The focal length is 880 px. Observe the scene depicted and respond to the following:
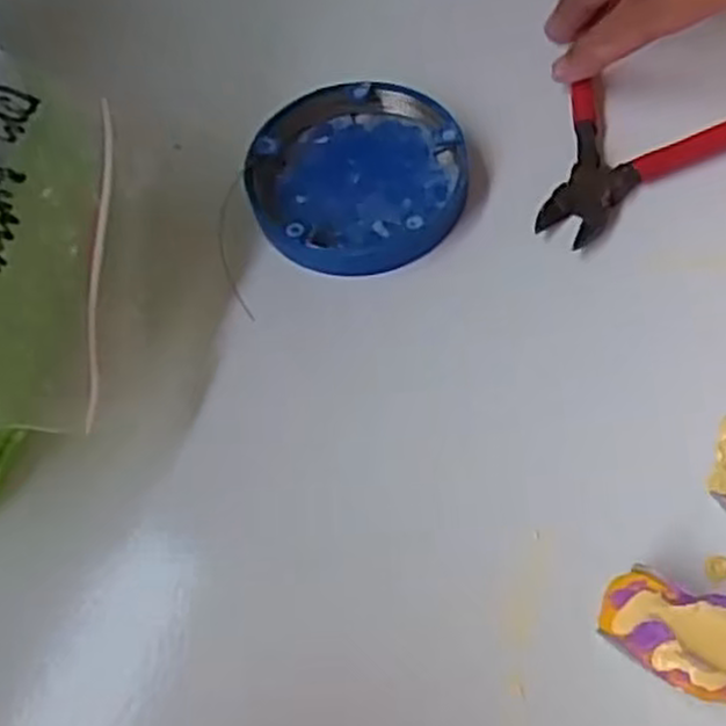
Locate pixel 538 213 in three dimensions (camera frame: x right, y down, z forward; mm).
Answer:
(62, -52, 300)

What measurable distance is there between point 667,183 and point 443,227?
3.26 inches

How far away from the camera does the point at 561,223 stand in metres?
0.30

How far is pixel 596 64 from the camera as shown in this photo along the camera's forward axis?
1.007 ft

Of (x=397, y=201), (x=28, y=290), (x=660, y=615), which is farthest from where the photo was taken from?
(x=397, y=201)

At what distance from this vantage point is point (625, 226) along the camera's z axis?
29.4 centimetres

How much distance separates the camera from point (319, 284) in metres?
0.31

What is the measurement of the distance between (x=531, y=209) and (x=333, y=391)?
0.10 meters

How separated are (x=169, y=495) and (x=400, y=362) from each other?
0.299 ft

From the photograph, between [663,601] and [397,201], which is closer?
[663,601]

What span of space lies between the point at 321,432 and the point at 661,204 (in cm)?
14.5

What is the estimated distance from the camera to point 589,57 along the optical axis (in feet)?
1.00

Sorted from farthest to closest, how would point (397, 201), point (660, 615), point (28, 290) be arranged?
point (397, 201) → point (28, 290) → point (660, 615)

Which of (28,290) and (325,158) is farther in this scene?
(325,158)

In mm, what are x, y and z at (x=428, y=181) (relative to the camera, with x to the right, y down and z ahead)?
(25, -66, 317)

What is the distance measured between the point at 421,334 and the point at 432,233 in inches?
1.41

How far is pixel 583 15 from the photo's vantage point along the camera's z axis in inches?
12.79

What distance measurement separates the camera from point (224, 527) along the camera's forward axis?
314mm

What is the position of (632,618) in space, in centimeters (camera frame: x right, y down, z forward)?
(7.0, 6.6, 22.3)

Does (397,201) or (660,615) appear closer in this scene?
(660,615)

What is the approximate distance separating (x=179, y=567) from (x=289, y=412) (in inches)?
2.50

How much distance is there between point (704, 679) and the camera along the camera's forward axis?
208 millimetres

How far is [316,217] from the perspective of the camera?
0.32 metres
